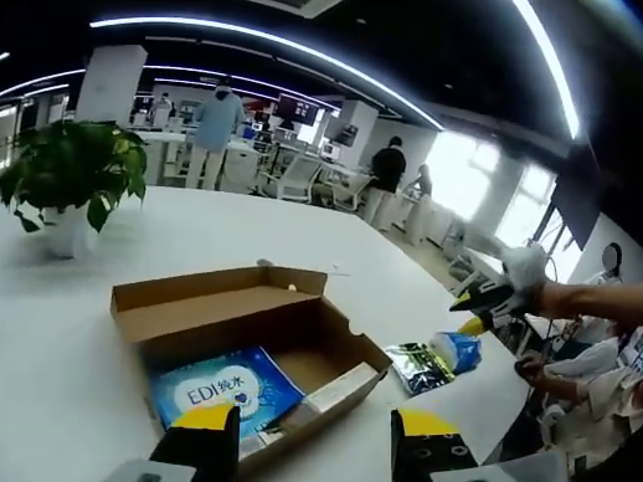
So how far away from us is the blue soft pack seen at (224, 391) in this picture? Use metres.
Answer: Around 0.25 m.
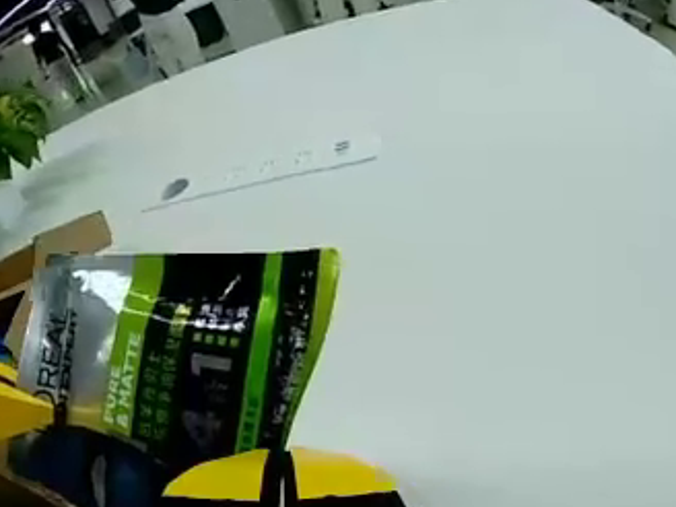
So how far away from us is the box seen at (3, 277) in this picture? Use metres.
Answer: Around 0.43 m.
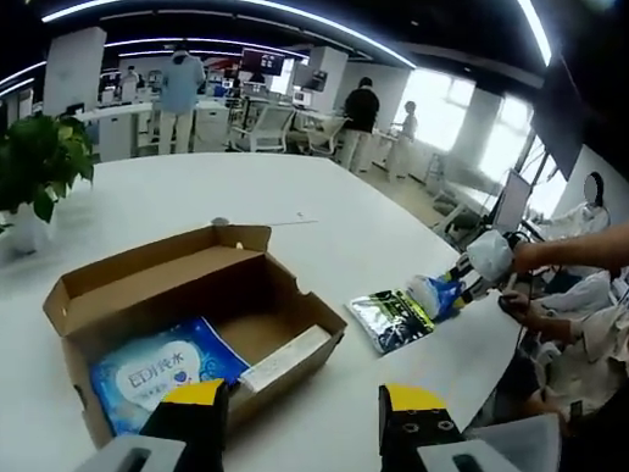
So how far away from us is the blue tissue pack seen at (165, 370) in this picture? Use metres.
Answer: Around 0.22 m.
